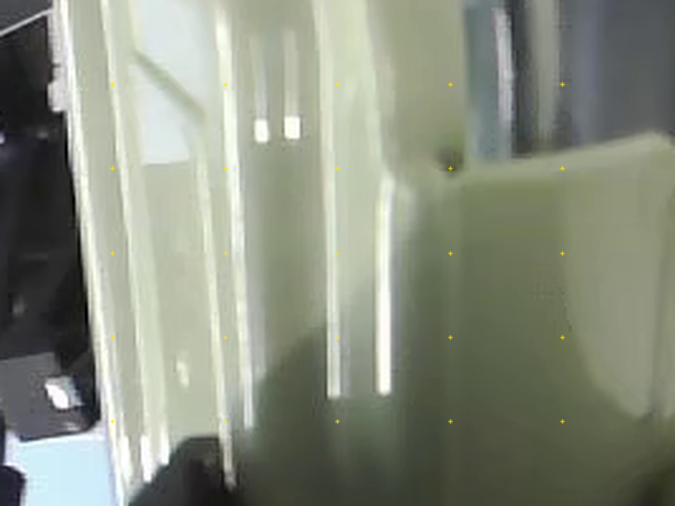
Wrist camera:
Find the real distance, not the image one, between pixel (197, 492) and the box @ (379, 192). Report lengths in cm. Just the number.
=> 3
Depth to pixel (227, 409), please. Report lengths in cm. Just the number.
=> 11
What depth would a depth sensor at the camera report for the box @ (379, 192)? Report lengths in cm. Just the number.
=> 9
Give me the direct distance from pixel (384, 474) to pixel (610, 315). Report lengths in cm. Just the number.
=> 2
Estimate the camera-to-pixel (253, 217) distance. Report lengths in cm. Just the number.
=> 10
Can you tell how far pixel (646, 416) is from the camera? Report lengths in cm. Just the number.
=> 10
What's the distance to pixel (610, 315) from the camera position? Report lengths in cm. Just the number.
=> 9
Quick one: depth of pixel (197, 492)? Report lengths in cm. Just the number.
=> 10
